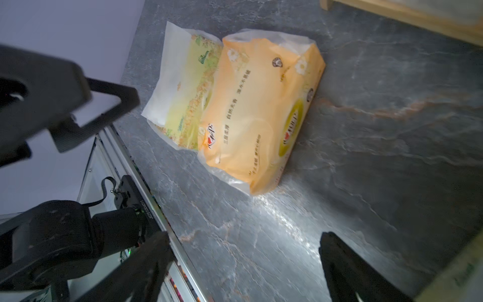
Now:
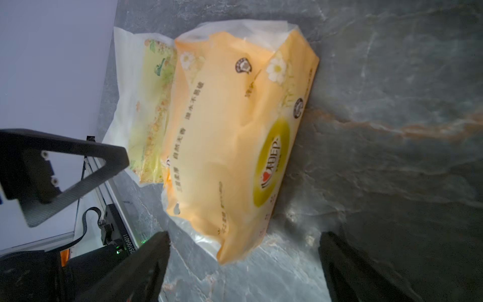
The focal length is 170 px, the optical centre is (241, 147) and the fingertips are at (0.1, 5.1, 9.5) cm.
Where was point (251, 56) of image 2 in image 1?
[282, 57]
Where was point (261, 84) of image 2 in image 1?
[291, 75]
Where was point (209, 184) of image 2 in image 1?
[251, 136]
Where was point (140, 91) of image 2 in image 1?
[182, 74]
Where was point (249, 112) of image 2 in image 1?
[283, 91]
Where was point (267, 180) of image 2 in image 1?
[287, 139]
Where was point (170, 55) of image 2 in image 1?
[213, 49]
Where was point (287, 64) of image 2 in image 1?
[307, 64]
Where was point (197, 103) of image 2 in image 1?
[246, 83]
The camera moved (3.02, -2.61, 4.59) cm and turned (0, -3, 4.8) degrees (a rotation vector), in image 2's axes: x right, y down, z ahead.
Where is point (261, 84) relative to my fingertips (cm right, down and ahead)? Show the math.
Match in image 1: (291, 75)
Lens distortion: small
Without the rotation = (291, 75) rotated by (0, 3, -4.8) degrees = (294, 69)
Parallax in x = 294 − 261 = 33 px
Pixels from centre = 294 − 241 = 53 px
Depth = (focal length × move right − pixels from centre × move ahead) ÷ parallax = (170 × 3.02 − 53 × 4.59) ÷ 33 = (513.4 − 243.27) ÷ 33 = 270.13 ÷ 33 = 8.2 cm
Right of the camera ≈ 1.0 cm
Down from the camera ≈ -2.8 cm
From the fingertips = (right, down, depth) − fingertips = (1.0, -2.8, 8.2) − (0.1, 5.1, 9.5) = (0.9, -7.9, -1.3) cm
Between the fingers? no
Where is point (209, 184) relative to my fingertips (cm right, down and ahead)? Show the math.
Match in image 1: (251, 136)
Lens distortion: small
Without the rotation = (251, 136) rotated by (0, 3, -4.8) degrees = (259, 135)
Parallax in x = 259 − 209 = 50 px
Pixels from centre = 259 − 241 = 18 px
Depth = (focal length × move right − pixels from centre × move ahead) ÷ parallax = (170 × 3.02 − 18 × 4.59) ÷ 50 = (513.4 − 82.62) ÷ 50 = 430.78 ÷ 50 = 8.6 cm
Right of the camera = (x − centre x) × depth ÷ focal length = (209 − 241) × 8.6 ÷ 170 = -1.6 cm
Down from the camera = (y − centre y) × depth ÷ focal length = (184 − 147) × 8.6 ÷ 170 = 1.9 cm
From the fingertips = (right, down, depth) − fingertips = (-1.6, 1.9, 8.6) − (0.1, 5.1, 9.5) = (-1.7, -3.2, -0.9) cm
Between the fingers? no
